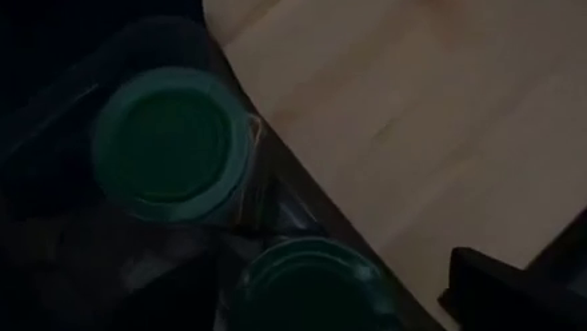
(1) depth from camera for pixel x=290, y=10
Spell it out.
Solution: twenty-five centimetres
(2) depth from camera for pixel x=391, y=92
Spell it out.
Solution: twenty-four centimetres
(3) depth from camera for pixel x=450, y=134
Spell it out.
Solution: twenty-four centimetres
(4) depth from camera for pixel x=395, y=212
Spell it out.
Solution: twenty-three centimetres
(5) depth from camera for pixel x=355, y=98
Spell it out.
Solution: twenty-four centimetres
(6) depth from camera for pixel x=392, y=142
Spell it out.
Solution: twenty-four centimetres
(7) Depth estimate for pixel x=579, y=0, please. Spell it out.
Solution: twenty-five centimetres
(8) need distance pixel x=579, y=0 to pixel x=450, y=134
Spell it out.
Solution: eleven centimetres
